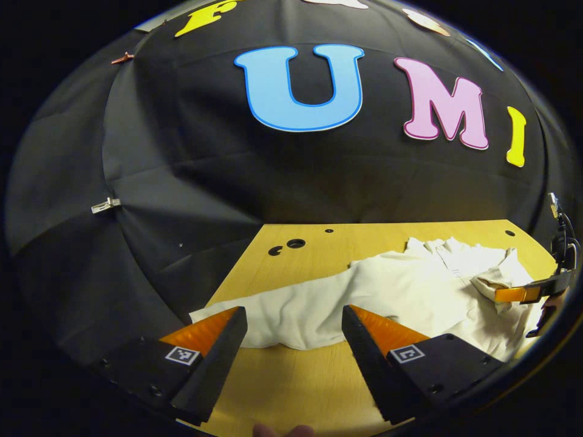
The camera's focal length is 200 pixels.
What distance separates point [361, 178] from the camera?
It's 52.4 centimetres away.
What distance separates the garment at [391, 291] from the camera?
It's 29.6 centimetres away.
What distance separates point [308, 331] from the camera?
It's 25.5 centimetres away.
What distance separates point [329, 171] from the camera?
It's 52.8 centimetres away.
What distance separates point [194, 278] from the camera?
It's 59.6 centimetres away.
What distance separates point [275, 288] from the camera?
It's 36.9 centimetres away.
